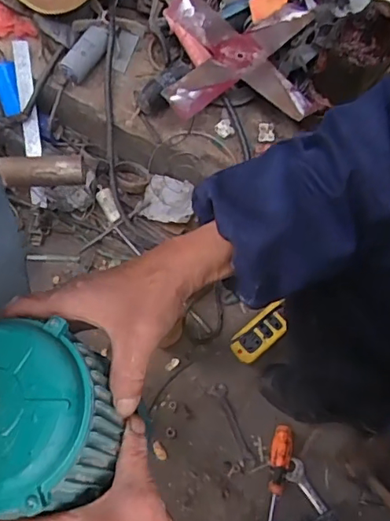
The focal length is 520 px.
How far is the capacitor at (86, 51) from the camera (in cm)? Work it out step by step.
Edge pixels: (106, 27), (66, 79)
Actual size parallel to the image plane ≈ 12.3 cm
Size in pixels = √((106 - 66)² + (79 - 27)²) = 66 px
Distance from the camera = focal length × actual size / size in pixels = 520 × 12.3 / 66 = 96.9 cm
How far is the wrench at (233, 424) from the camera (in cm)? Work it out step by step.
Edge pixels: (216, 384), (254, 465)
Actual size parallel to the image plane ≈ 15.5 cm
Size in pixels = √((254 - 216)² + (465 - 384)²) = 89 px
Distance from the camera = focal length × actual size / size in pixels = 520 × 15.5 / 89 = 90.6 cm
